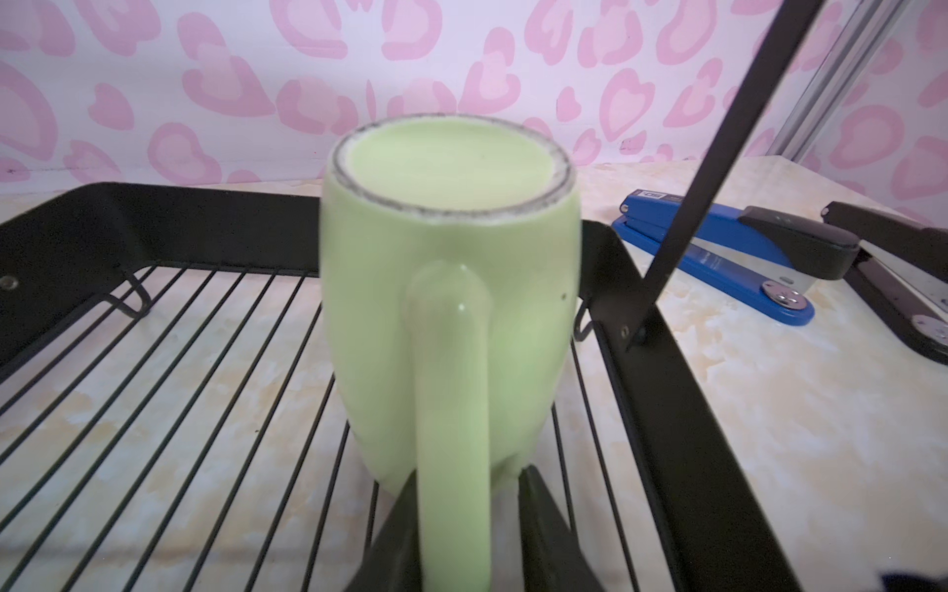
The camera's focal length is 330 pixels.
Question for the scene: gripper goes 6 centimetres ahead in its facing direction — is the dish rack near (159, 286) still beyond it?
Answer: yes
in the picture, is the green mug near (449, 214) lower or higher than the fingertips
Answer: In the picture, the green mug near (449, 214) appears higher than the fingertips.
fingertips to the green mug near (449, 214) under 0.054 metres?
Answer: no
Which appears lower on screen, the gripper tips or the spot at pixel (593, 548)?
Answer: The spot at pixel (593, 548) is lower in the photo.
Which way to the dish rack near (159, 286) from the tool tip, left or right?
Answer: Easy: left.
